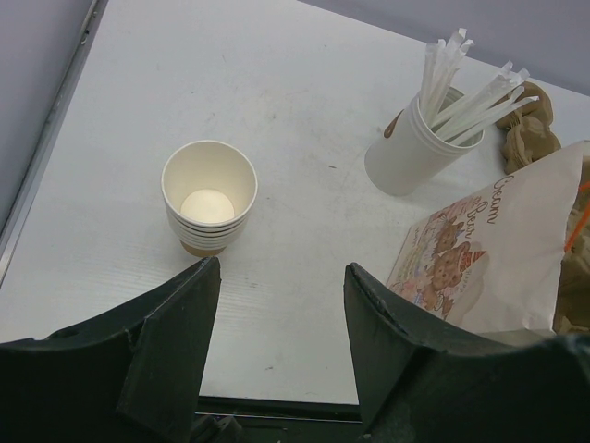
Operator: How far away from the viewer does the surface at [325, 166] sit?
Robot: 58.4 centimeters
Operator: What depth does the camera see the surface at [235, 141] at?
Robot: 55.3 centimeters
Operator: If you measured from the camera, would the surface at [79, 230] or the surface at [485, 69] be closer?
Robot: The surface at [79, 230]
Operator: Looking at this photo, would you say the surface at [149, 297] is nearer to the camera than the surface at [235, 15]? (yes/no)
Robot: Yes
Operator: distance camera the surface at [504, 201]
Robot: 37.1 centimeters
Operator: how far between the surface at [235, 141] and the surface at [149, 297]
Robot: 47.8 centimeters
